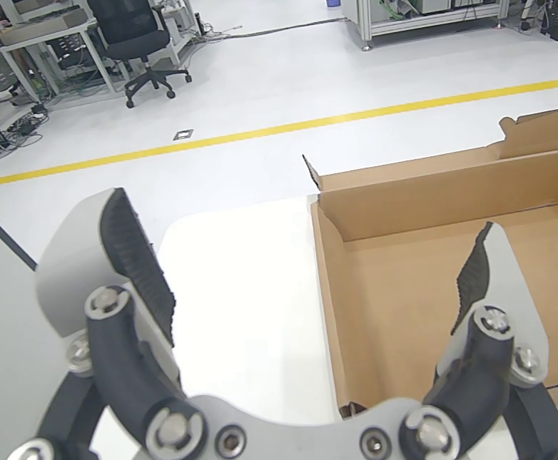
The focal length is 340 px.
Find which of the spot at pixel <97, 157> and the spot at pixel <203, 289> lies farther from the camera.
spot at pixel <97, 157>

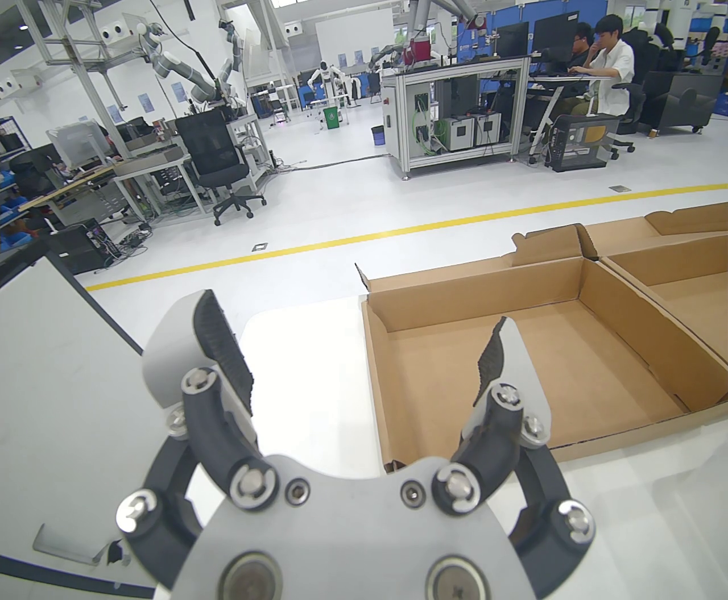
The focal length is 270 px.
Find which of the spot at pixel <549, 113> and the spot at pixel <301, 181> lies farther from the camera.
spot at pixel <301, 181>

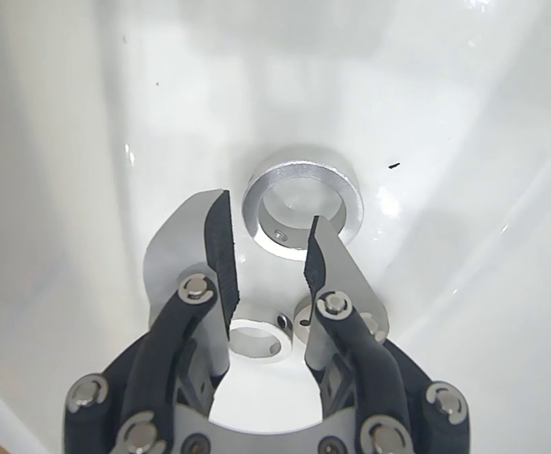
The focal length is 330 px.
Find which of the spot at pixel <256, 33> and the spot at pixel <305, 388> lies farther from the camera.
spot at pixel <305, 388>

